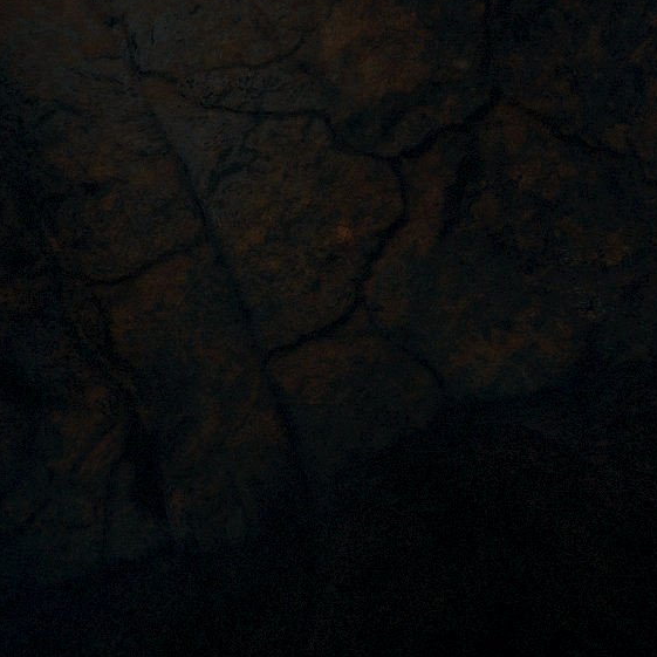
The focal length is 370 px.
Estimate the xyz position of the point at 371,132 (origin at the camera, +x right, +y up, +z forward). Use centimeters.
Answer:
(40, 183, 344)

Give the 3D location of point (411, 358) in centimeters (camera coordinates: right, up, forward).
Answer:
(73, -26, 336)

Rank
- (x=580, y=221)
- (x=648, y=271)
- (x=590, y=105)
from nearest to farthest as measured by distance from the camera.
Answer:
1. (x=648, y=271)
2. (x=580, y=221)
3. (x=590, y=105)

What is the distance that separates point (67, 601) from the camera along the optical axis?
319 cm

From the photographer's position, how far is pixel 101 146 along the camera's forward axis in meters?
3.20

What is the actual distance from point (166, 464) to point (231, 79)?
345 cm

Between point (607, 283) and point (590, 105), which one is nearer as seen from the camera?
point (607, 283)

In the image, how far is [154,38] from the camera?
2.98 metres

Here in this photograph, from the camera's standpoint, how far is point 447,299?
3.62m

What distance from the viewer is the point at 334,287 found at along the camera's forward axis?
3.47 metres

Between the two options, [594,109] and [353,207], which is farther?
[594,109]

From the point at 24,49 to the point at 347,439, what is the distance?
159 inches

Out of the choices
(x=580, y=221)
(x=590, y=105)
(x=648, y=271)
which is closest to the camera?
(x=648, y=271)

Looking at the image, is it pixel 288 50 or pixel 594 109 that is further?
pixel 594 109

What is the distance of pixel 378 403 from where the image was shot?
3.13m

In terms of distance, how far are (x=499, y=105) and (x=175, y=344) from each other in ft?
12.2

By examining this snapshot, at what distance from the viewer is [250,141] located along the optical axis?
3281mm

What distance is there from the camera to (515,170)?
11.4 feet

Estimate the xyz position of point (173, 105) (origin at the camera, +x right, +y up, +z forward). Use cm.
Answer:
(-138, 199, 321)

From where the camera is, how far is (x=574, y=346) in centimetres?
341

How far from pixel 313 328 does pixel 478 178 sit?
2.15 m

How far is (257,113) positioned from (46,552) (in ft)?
14.5

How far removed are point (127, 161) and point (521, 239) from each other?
12.3 feet
